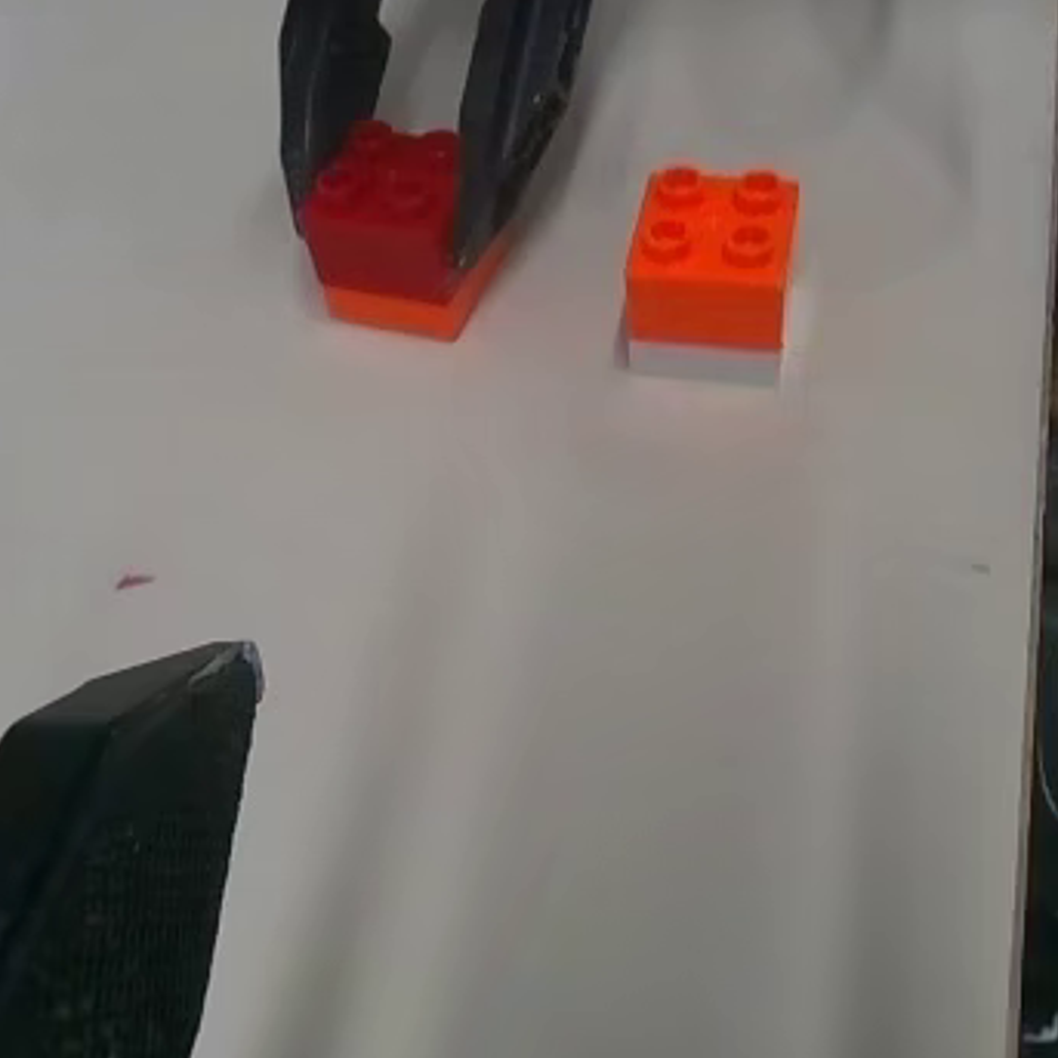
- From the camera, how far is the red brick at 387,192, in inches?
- 10 inches
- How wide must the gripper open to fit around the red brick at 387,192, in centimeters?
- 3 centimeters
